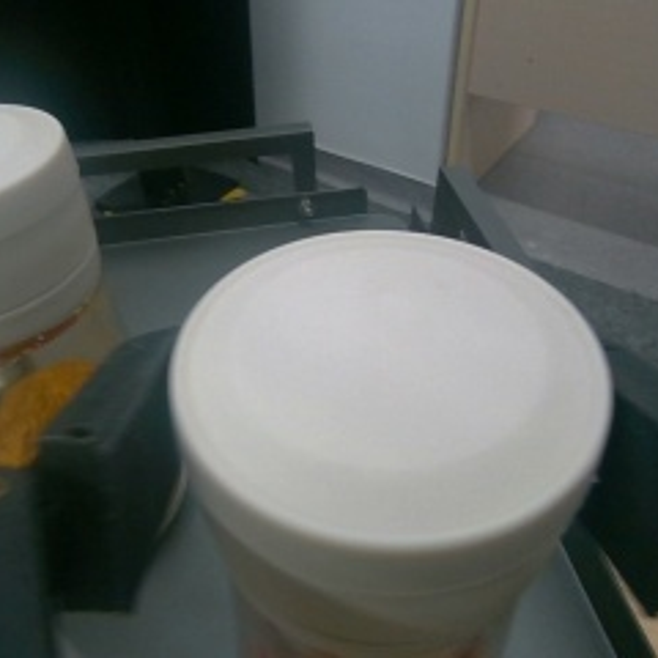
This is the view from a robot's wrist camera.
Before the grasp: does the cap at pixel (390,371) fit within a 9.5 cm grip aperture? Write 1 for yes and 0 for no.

1

